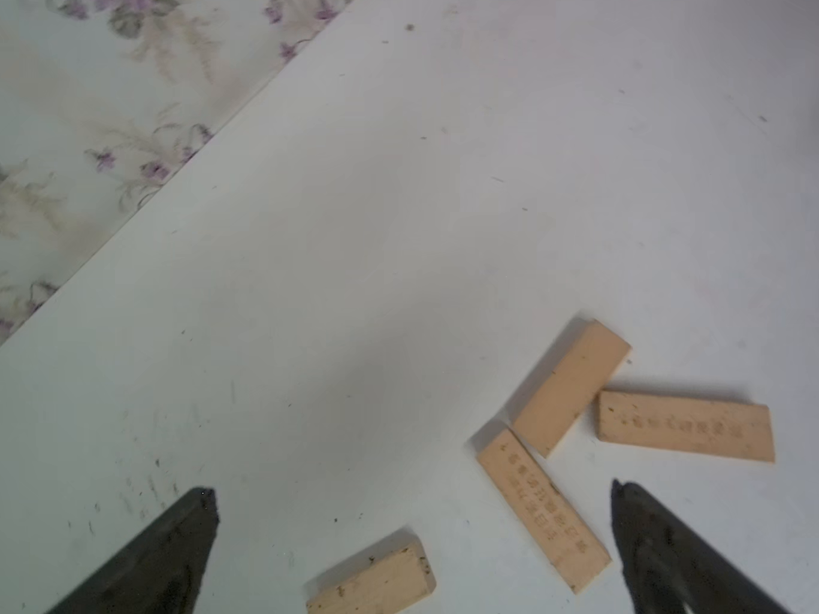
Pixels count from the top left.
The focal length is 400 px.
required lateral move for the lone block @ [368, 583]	left
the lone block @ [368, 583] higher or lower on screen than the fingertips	lower
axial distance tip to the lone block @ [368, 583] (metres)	0.068
